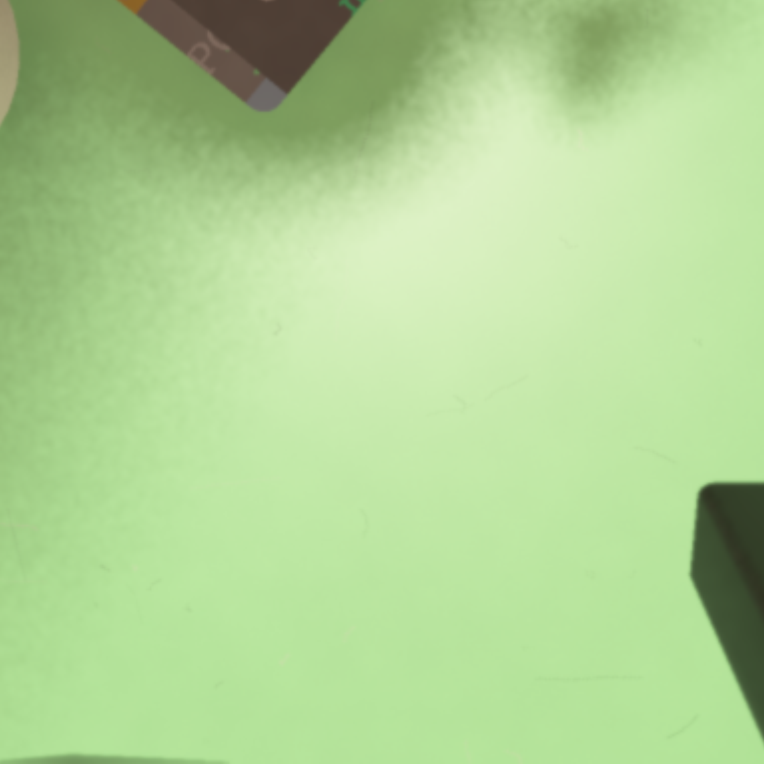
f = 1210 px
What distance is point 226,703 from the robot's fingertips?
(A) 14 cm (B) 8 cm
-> A
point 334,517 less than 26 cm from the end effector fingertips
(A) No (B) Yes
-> B
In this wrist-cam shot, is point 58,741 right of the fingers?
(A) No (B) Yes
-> A
